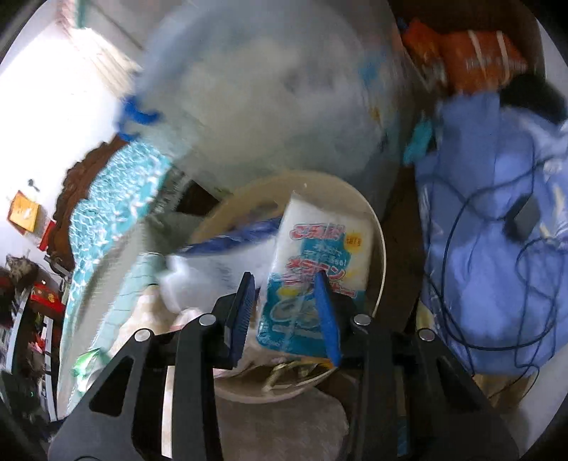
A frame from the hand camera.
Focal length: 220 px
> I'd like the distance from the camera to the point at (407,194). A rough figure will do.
Roughly 36 centimeters from the viewpoint.
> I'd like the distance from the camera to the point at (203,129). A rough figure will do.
Roughly 22 centimeters from the viewpoint.
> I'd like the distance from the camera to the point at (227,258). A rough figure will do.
Roughly 15 centimeters from the viewpoint.
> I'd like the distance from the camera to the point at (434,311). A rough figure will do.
Roughly 24 centimeters from the viewpoint.
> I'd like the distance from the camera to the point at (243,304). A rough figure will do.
Roughly 9 centimeters from the viewpoint.
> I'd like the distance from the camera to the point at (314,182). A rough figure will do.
Roughly 20 centimeters from the viewpoint.
